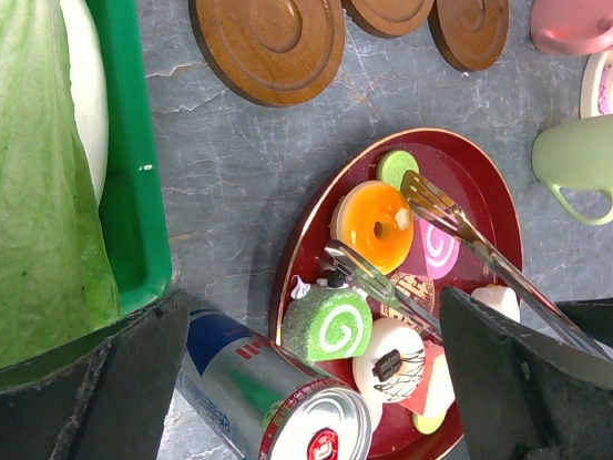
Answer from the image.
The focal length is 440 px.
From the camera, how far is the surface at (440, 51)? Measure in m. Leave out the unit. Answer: 0.382
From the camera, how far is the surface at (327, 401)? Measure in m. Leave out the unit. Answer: 0.170
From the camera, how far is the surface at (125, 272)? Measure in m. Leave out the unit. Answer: 0.203
